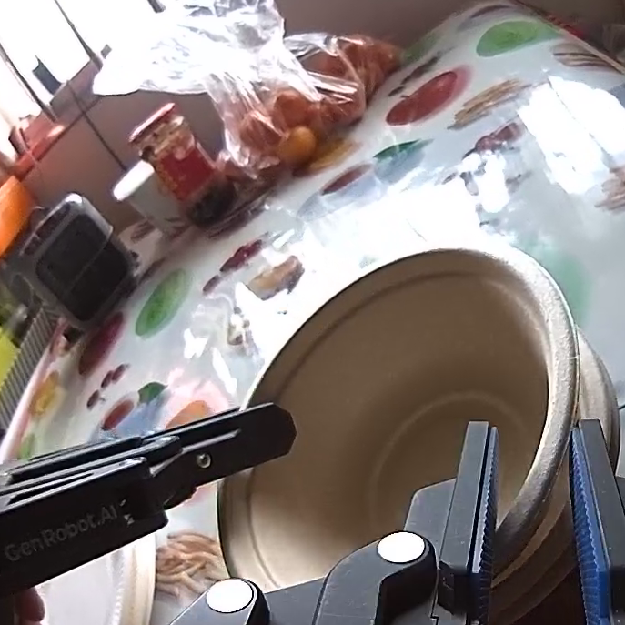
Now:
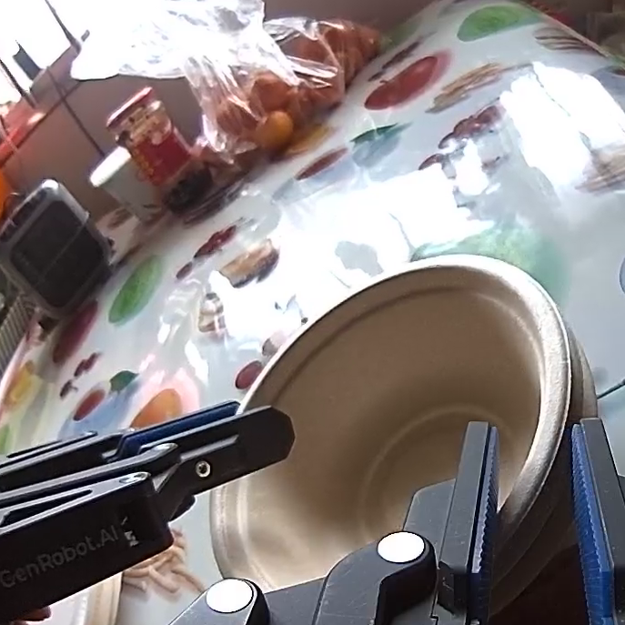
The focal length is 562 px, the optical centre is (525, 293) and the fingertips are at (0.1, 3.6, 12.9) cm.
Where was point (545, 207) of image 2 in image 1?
[566, 225]
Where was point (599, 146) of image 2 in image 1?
[618, 163]
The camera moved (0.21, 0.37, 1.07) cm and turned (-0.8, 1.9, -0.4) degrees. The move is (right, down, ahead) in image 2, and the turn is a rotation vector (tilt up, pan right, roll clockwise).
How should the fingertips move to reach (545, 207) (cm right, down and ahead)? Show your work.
Same point in image 1: (566, 225)
Lens distortion: small
Corrected for the turn = (566, 225) rotated by (0.8, -1.9, 0.4) degrees = (548, 217)
Disparity in y = 217 - 207 = 10 px
Pixels from centre = 217 - 293 = -76 px
Depth = (focal length * move down - pixels from centre * move ahead) / disparity = (562 * 0.37 - (-76) * 1.07) / 10 = (207.94 - (-81.32)) / 10 = 289.26 / 10 = 28.9 cm
Right of the camera = (x - centre x) * depth / focal length = (545 - 525) * 28.9 / 562 = 1.0 cm
Down from the camera = (y - centre y) * depth / focal length = (207 - 293) * 28.9 / 562 = -4.4 cm
Offset = (right, down, depth) - fingertips = (1.0, -4.4, 28.9) - (0.1, 3.6, 12.9) = (0.9, -8.0, 16.0) cm
Is that point where the fingertips would close? no
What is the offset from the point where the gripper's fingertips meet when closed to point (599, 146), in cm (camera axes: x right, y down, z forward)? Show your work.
Same point in image 1: (618, 163)
Lens distortion: too large to triangulate
Depth by eye: about 30.2 cm
Right of the camera: about 4.1 cm
Down from the camera: about -8.2 cm
Offset = (right, down, depth) - fingertips = (4.1, -8.2, 30.2) - (0.1, 3.6, 12.9) = (4.0, -11.8, 17.3) cm
Is that point where the fingertips would close? no
